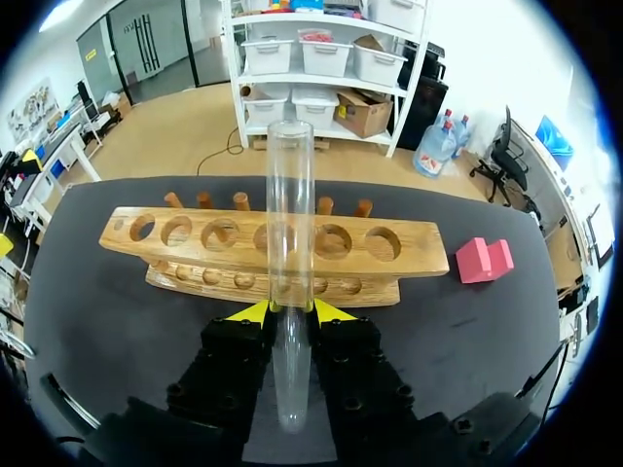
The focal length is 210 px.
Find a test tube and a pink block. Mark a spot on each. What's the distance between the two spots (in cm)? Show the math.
Test tube: at (290, 195), depth ≈ 9.3 cm
Pink block: at (472, 257), depth ≈ 16.4 cm
Gap across the image ≈ 20.1 cm
Depth gap = 16.4 − 9.3 = 7.1 cm
Straight-line distance = √(gap across the image² + depth gap²) = √(20.1² + 7.1²) = 21.3 cm
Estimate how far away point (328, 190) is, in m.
0.240
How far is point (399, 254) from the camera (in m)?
0.102
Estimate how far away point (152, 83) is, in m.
2.166
